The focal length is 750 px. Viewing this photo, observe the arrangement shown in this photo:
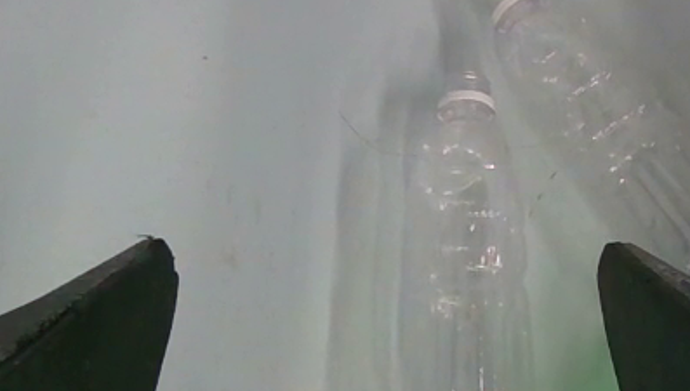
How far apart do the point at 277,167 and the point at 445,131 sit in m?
0.102

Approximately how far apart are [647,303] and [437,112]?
29.6 cm

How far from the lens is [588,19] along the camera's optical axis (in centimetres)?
45.4

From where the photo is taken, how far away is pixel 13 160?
45.7 centimetres

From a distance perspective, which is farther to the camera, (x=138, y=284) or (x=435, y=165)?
(x=435, y=165)

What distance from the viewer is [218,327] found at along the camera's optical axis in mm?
419

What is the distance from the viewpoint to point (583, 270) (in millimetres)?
412

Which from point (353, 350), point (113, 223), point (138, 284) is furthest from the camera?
point (113, 223)

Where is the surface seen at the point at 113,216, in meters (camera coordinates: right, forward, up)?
(-0.133, 0.442, -0.012)

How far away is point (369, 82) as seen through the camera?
17.83 inches

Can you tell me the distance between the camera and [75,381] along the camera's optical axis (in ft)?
0.385

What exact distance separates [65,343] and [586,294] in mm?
345

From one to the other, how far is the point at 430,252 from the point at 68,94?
241mm

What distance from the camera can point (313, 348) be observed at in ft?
1.351

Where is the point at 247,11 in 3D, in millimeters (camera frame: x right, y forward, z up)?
(-61, 473, 117)

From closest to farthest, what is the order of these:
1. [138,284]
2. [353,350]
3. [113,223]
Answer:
[138,284]
[353,350]
[113,223]

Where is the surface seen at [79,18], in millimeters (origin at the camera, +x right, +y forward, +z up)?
(-168, 480, 113)

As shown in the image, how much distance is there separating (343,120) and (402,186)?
0.179 ft

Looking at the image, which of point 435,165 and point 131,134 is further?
point 131,134

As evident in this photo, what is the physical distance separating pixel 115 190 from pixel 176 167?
0.123 ft

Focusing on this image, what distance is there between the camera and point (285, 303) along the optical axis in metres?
0.419

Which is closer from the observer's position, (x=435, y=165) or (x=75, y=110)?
(x=435, y=165)

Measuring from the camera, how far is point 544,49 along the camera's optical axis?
42.7cm
